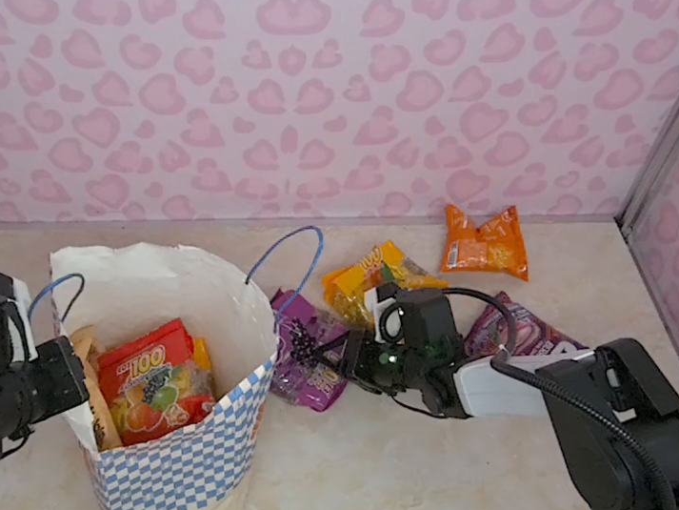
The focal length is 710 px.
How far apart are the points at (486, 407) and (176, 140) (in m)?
0.645
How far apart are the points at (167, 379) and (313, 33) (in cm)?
52.4
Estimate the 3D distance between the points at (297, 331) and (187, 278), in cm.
19.9
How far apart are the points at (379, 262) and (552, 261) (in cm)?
33.0
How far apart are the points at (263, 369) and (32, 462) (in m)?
0.404
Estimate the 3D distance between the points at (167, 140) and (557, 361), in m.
0.723
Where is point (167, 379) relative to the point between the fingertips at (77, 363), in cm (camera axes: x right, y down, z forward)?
8.5, 3.0, 9.3
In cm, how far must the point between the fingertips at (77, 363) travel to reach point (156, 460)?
13.6
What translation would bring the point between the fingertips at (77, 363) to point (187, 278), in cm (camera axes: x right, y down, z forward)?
10.7, -9.2, 11.5
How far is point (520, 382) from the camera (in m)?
0.590
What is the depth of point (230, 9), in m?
0.970
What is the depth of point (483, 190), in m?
1.219
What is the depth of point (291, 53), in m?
1.025
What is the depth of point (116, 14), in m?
0.978
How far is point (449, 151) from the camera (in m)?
1.161
